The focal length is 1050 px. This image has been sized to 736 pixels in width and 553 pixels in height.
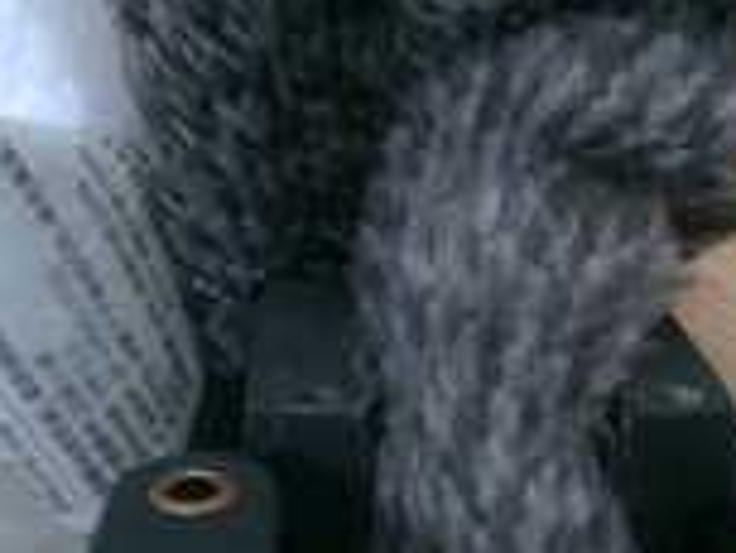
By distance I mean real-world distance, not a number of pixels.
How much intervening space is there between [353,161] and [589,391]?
30mm

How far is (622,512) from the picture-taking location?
77 mm

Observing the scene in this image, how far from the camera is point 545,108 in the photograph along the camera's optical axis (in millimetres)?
80

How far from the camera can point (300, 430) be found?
0.250 feet

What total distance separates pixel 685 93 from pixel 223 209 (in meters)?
0.041

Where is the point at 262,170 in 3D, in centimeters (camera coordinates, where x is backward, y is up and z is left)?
(-9.3, 0.9, 0.9)

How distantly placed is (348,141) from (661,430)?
3.6 centimetres

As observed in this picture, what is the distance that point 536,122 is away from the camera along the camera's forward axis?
81 mm

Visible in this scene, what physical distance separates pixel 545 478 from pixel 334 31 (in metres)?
0.040

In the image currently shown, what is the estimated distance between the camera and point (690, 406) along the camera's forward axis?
0.077m

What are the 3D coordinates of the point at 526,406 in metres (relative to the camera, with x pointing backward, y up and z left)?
(-0.076, -0.009, -0.011)

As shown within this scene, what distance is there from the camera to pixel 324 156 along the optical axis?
9.3 centimetres

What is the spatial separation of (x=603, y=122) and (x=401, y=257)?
0.061 feet

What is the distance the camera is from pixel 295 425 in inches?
3.00

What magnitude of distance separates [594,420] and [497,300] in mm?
12

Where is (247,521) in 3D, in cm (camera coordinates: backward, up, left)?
(-6.9, -1.6, 0.8)

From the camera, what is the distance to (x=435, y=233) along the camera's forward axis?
0.266ft

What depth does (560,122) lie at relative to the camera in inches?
3.16
